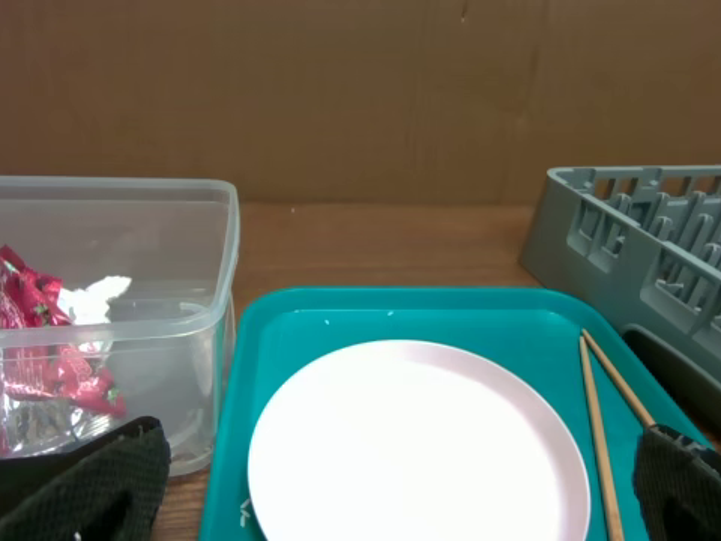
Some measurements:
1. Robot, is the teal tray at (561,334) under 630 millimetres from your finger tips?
yes
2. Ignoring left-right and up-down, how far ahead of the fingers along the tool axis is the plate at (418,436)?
about 154 millimetres
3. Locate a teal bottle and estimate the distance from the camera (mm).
no teal bottle in this image
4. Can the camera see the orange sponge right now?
no
